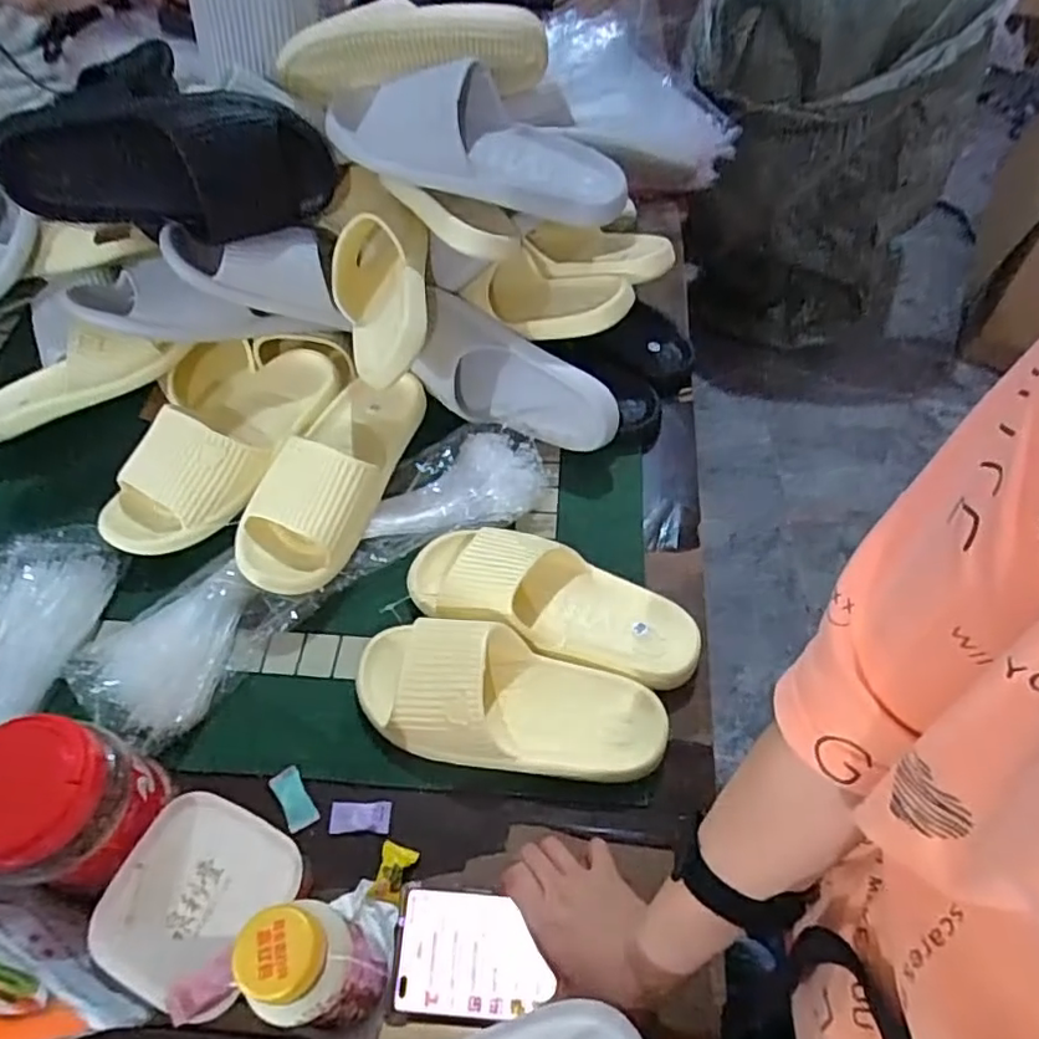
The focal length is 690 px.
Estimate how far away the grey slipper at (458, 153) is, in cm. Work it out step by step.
Edge pixels: (328, 105), (627, 187)
Real span across the view ~ 28.1 cm
Span in pixels = sqrt((627 - 328)**2 + (187 - 105)**2) = 310 px
Distance = focal length * real span / span in pixels = 690 * 28.1 / 310 = 62.5 cm
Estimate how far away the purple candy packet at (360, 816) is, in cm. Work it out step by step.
Edge pixels: (329, 818), (391, 819)
Real span across the view ~ 4.7 cm
Span in pixels = sqrt((391 - 329)**2 + (819 - 818)**2) = 62 px
Distance = focal length * real span / span in pixels = 690 * 4.7 / 62 = 52.3 cm
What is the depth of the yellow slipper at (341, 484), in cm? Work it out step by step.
Edge pixels: (406, 373), (291, 595)
Real span across the view ~ 23.3 cm
Span in pixels = sqrt((406 - 291)**2 + (595 - 373)**2) = 250 px
Distance = focal length * real span / span in pixels = 690 * 23.3 / 250 = 64.3 cm
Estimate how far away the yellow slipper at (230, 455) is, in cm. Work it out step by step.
Edge pixels: (300, 336), (119, 550)
Real span across the view ~ 26.9 cm
Span in pixels = sqrt((300 - 119)**2 + (550 - 336)**2) = 280 px
Distance = focal length * real span / span in pixels = 690 * 26.9 / 280 = 66.3 cm
